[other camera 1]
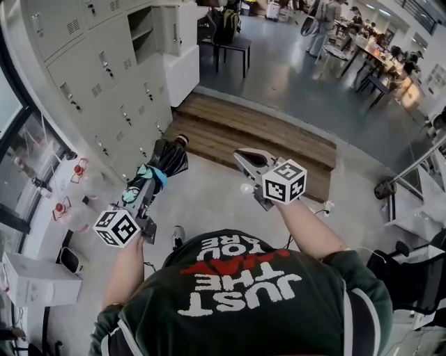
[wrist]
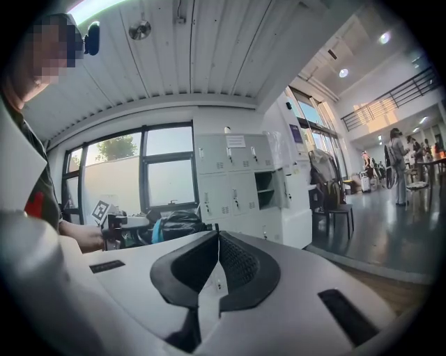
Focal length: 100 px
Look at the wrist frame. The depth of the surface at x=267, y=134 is 1.290 meters.
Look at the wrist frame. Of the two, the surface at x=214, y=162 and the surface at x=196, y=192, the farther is the surface at x=196, y=192.
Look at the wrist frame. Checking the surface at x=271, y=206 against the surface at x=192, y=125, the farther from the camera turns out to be the surface at x=192, y=125.
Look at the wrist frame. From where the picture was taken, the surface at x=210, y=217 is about 0.969 meters away.
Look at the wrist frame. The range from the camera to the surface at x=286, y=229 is 1.059 meters.
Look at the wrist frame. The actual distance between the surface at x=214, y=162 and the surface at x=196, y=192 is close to 0.798 meters.
